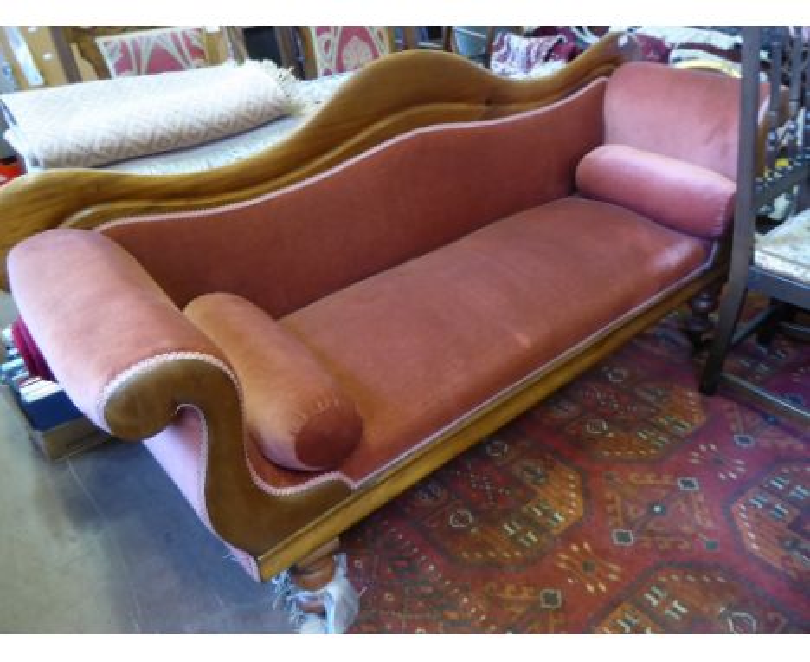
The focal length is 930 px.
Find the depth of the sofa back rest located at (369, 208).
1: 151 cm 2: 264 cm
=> 2: 264 cm
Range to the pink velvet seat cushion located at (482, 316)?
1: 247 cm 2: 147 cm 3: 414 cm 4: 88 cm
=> 1: 247 cm
